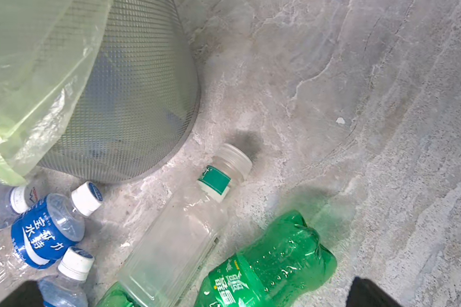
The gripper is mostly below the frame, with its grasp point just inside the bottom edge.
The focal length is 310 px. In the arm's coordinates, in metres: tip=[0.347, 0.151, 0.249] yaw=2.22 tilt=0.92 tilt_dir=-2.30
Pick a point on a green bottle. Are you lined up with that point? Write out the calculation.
Green bottle: pixel (260, 279)
Spot straight below the gripper: (245, 281)
Gap right in the picture ~ 0.013 m
Gap up in the picture ~ 0.002 m
Picture right, in the arm's axes = (cos(yaw), sin(yaw)) = (cos(2.22), sin(2.22)) = (-0.605, 0.797)
Picture up, in the arm's axes = (-sin(yaw), cos(yaw)) = (-0.797, -0.605)
Move = gap right * picture right + gap up * picture up = 0.013 * (-0.605, 0.797) + 0.002 * (-0.797, -0.605) = (-0.009, 0.009) m
New position = tip + move = (0.347, 0.151) + (-0.009, 0.009) = (0.338, 0.160) m
Distance to move = sqrt((-0.009)**2 + 0.009**2) = 0.013 m
Lined up (within 0.02 m)? 0.013 < 0.02, so yes
